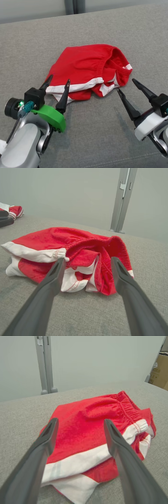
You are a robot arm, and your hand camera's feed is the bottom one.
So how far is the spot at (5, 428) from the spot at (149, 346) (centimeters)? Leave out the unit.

107.1

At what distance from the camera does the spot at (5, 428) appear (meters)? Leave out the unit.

0.214

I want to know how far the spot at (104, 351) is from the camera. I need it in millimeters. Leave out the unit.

678

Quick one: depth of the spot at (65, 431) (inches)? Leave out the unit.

6.1

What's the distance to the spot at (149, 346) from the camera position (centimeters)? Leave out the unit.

84.5

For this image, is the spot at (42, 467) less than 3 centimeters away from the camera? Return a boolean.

false

